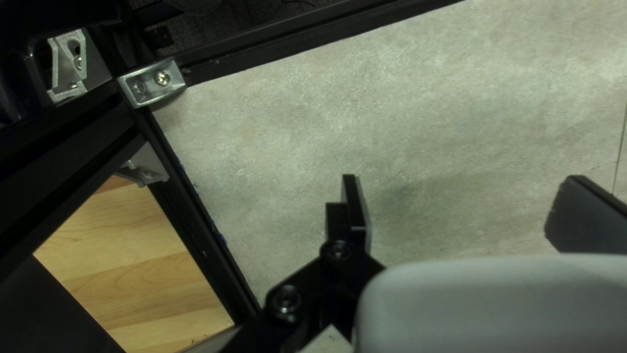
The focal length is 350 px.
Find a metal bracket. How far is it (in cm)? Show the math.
Position in the image: (153, 82)
Edge pixels: (125, 94), (180, 72)
Apparent span = √((180 - 125)² + (94 - 72)²) = 59 px
True span ≈ 3.4 cm
Depth = focal length · true span / apparent span = 350 · 3.4 / 59 = 20.2 cm
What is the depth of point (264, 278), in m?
0.307
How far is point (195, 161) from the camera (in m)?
0.247
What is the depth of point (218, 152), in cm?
24.4
